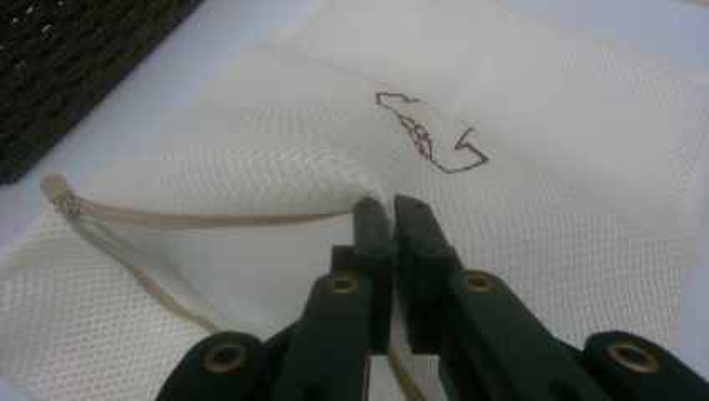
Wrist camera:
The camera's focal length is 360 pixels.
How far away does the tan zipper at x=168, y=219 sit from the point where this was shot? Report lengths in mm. 160 millimetres.
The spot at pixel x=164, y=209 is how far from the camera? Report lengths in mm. 159 millimetres.
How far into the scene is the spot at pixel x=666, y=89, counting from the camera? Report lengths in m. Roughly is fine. 0.23 metres.
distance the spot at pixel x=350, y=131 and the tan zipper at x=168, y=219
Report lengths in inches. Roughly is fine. 4 inches.
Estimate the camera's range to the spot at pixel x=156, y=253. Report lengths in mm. 165 millimetres.
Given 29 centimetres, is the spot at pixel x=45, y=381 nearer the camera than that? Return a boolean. True
